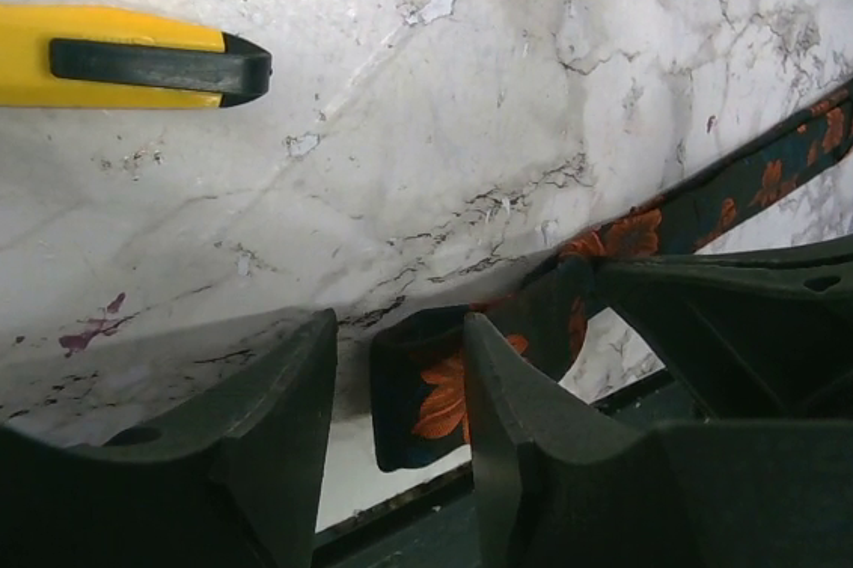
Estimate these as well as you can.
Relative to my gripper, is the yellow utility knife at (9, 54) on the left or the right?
Easy: left.

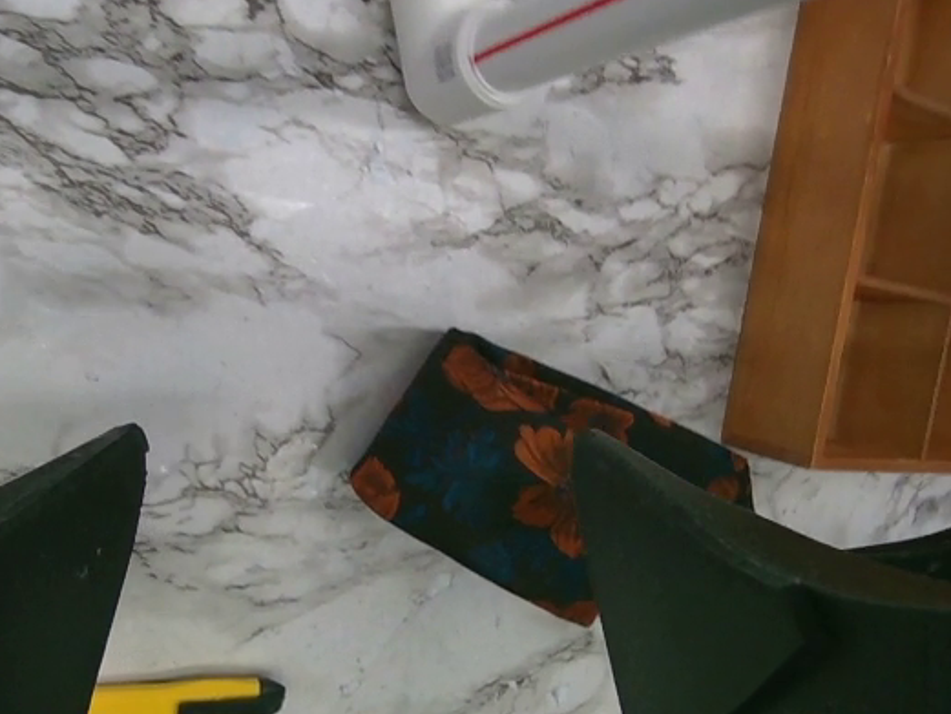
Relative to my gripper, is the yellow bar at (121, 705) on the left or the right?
Easy: left.

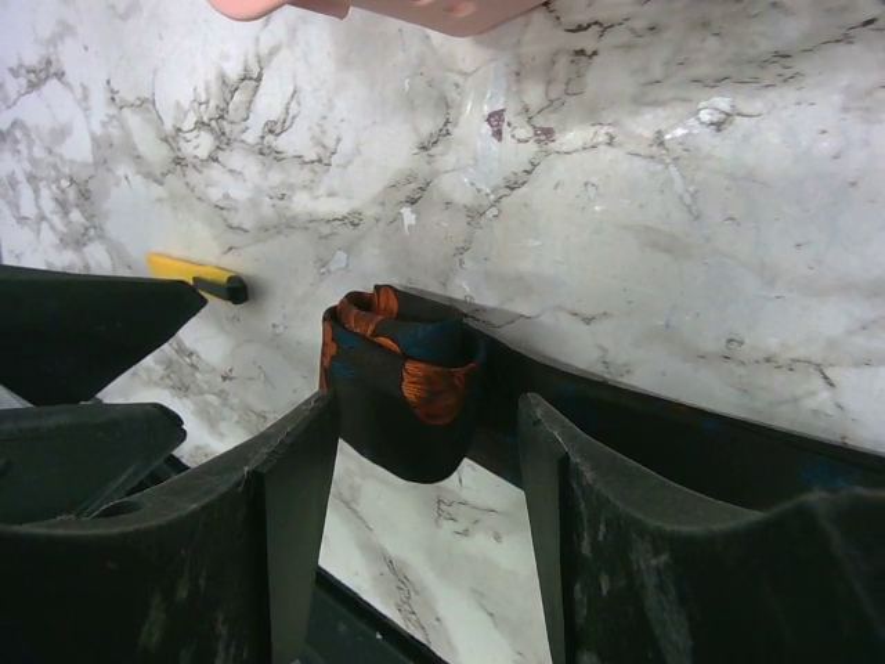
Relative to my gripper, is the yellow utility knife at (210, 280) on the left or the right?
Easy: left.

